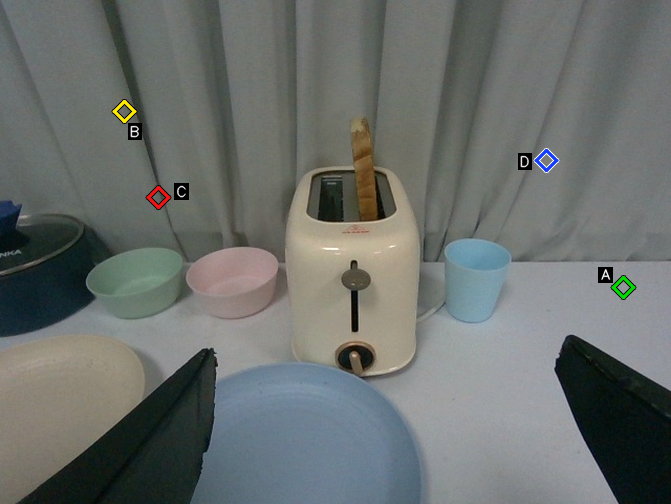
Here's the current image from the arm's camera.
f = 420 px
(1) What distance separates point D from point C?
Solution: 20.3 in
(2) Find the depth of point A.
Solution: 22.5 in
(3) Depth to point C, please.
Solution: 22.6 in
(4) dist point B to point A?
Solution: 27.2 in
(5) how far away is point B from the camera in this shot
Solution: 19.7 in
